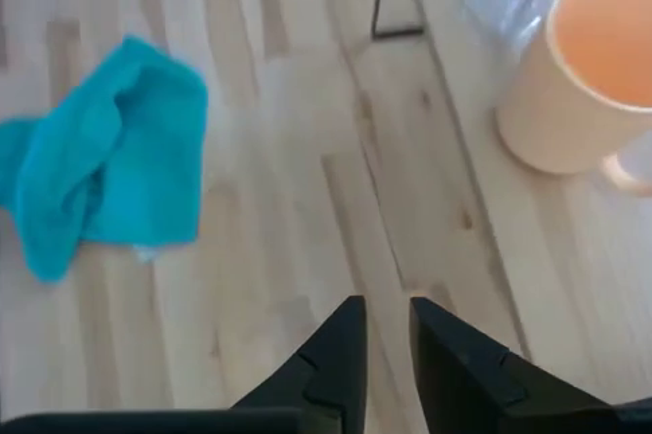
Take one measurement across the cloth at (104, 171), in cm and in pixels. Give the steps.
True size ≈ 19.9 cm
Endpoints: (17, 223), (206, 111)
Size in pixels = sqrt((206 - 17)^2 + (223 - 111)^2) = 220 px
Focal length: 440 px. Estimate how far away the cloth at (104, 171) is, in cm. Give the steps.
Distance from the camera = focal length * true size / size in pixels = 440 * 19.9 / 220 = 39.8 cm
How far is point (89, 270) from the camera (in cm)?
40.4
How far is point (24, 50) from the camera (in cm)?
46.3
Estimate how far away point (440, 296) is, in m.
0.42
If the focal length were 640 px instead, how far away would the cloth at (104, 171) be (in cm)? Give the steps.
Distance from the camera = focal length * true size / size in pixels = 640 * 19.9 / 220 = 57.9 cm
